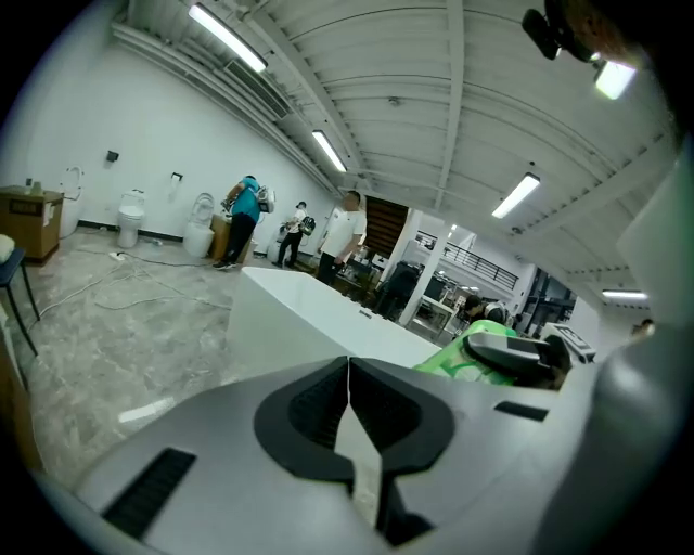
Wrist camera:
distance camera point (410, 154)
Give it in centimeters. 237.8 cm
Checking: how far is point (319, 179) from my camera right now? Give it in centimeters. 433.5 cm
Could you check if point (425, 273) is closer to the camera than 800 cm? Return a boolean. True
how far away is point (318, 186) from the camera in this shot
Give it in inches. 184.3 in
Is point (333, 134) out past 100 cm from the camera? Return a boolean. True
